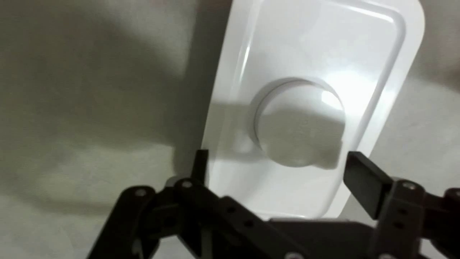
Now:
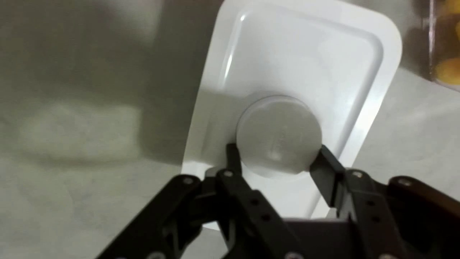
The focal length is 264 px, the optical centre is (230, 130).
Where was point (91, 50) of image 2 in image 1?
[100, 80]
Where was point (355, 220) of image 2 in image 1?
on the gripper
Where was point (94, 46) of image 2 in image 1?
[104, 76]
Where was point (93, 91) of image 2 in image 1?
[101, 126]
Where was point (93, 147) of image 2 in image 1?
[99, 188]
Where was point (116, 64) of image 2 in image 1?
[128, 95]
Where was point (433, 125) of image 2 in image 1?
out of view
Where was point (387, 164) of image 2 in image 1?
hidden
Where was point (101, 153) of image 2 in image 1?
[108, 195]
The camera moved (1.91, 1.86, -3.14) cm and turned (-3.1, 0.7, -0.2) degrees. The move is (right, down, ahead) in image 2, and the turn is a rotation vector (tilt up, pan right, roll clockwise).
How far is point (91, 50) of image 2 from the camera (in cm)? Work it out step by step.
Same point in image 1: (100, 80)
Lens distortion: small
Corrected for the turn = (100, 80) rotated by (3.1, -0.7, 0.2) degrees = (95, 64)
Shift in y = 64 − 50 = 14 px
Pixels from centre = 64 − 130 = -66 px
Depth = (focal length × move down − pixels from centre × move ahead) / shift = (264 × 1.86 − (-66) × (-3.14)) / 14 = (491.04 − 207.24) / 14 = 283.8 / 14 = 20.3 cm
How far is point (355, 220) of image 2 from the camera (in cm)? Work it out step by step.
Same point in image 1: it moves with the camera, so can't triangulate
Estimated depth ≈ 9.0 cm
